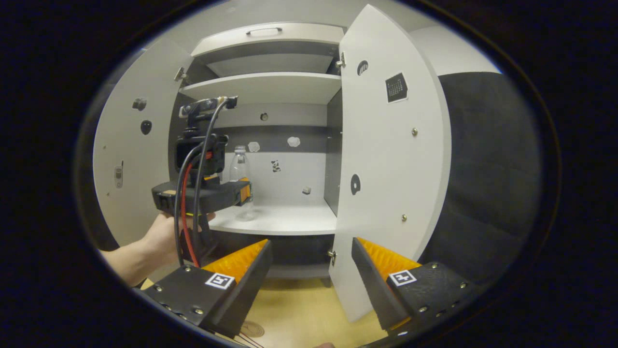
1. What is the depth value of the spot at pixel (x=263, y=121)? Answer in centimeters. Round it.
56 centimeters
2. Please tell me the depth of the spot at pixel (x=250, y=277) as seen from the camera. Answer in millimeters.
79 millimeters
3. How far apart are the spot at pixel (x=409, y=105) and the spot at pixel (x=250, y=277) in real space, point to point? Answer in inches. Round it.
9 inches
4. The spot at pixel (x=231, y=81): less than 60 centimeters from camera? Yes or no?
Yes
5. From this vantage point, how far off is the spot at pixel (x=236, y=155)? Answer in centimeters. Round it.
40 centimeters
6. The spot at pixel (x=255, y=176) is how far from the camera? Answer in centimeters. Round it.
58 centimeters
